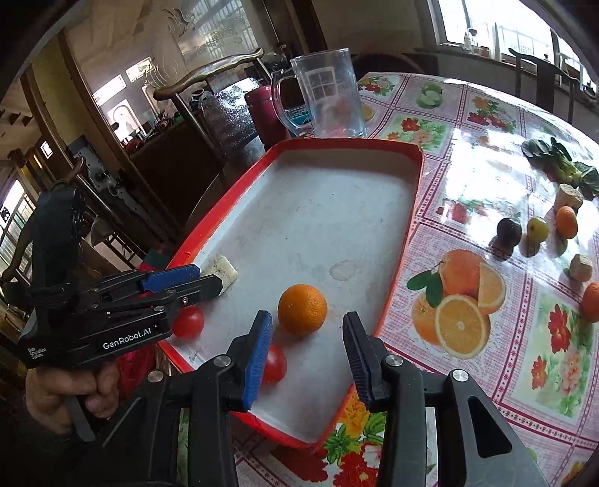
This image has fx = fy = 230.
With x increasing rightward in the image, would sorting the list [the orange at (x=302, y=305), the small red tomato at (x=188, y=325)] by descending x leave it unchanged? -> Yes
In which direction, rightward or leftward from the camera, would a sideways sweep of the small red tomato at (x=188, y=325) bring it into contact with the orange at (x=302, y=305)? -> Rightward
